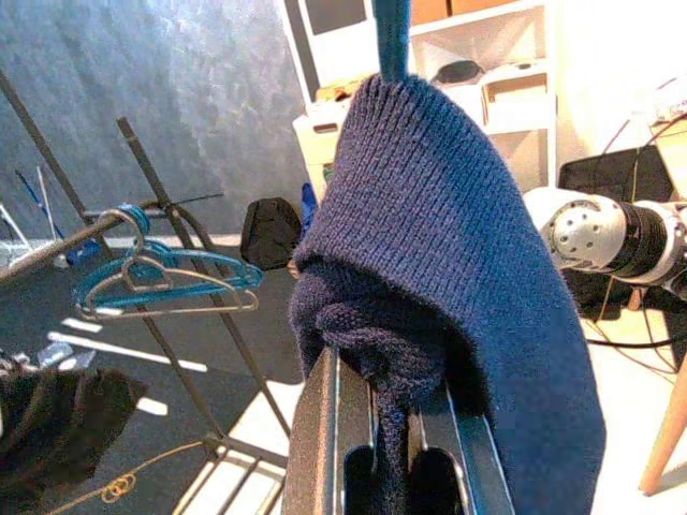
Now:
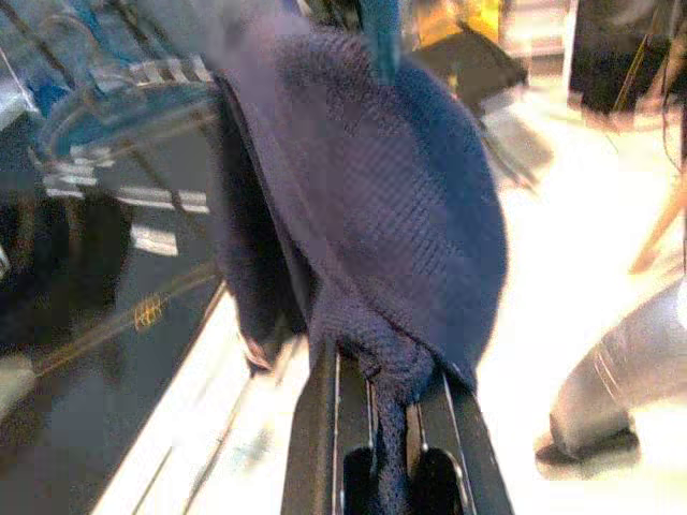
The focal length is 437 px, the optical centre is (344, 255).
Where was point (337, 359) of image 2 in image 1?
on the gripper
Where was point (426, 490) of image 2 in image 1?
on the gripper
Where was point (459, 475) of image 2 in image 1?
on the gripper
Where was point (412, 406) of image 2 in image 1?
on the gripper
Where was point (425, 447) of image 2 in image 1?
on the gripper
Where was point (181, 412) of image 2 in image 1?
out of view
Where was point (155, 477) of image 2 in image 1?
out of view
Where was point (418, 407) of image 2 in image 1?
on the gripper
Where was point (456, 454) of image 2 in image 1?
on the gripper
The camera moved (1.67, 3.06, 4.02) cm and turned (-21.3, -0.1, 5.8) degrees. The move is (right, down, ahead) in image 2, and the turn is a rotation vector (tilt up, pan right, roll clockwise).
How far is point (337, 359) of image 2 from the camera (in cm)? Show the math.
In image 1: it moves with the camera, so can't triangulate
Depth by eye ≈ 7.8 cm
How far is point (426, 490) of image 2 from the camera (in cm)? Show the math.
In image 1: it moves with the camera, so can't triangulate
Depth by eye ≈ 6.9 cm
